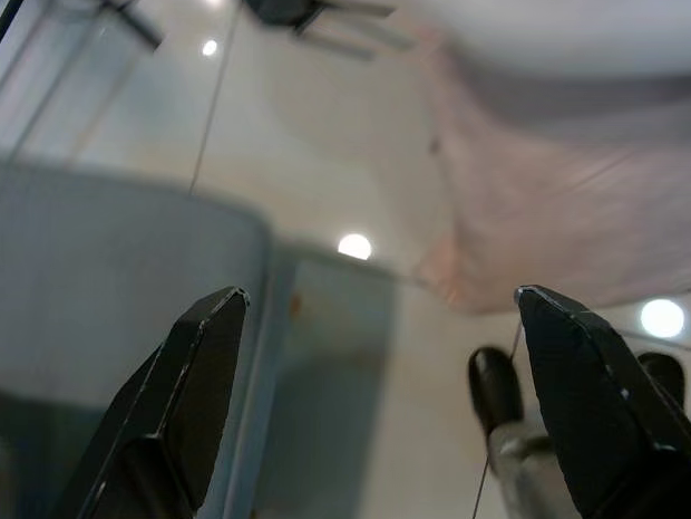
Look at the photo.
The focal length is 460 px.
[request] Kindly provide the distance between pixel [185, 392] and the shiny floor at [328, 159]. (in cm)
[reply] Estimated: 78.1 centimeters.
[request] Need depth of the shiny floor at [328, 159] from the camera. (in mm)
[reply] Somewhere near 830 millimeters.
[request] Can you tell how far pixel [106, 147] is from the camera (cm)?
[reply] It's 88.1 centimeters away.
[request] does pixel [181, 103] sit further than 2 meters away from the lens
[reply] No.
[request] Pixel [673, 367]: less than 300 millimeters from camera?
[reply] No.
